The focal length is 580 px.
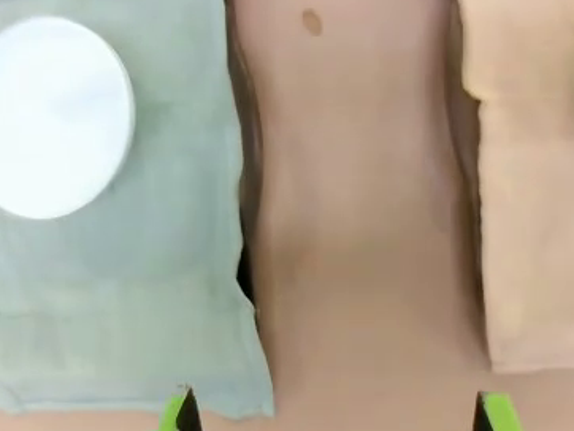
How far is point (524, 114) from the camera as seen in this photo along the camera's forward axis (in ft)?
1.028

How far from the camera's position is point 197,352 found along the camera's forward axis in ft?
1.168

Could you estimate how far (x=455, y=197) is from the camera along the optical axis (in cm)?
34.2

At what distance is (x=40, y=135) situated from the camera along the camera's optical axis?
308 mm

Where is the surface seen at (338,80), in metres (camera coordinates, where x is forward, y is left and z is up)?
(0.338, -0.030, 0.081)

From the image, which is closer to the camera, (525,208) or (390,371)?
(525,208)

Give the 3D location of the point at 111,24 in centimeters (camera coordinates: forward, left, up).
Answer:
(34.2, 11.1, 12.2)

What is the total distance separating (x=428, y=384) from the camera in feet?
1.199

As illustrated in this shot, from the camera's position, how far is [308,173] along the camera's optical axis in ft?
1.149

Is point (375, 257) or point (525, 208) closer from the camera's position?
point (525, 208)

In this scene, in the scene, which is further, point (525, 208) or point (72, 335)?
point (72, 335)

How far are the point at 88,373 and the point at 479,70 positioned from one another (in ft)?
1.029

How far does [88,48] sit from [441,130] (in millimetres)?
209

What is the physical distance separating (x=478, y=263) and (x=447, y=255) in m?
0.020

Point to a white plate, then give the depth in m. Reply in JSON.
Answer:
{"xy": [46, 118], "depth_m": 0.305}

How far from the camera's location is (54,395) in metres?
0.392

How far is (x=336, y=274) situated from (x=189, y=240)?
96 mm

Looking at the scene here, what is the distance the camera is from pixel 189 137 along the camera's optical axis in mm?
344
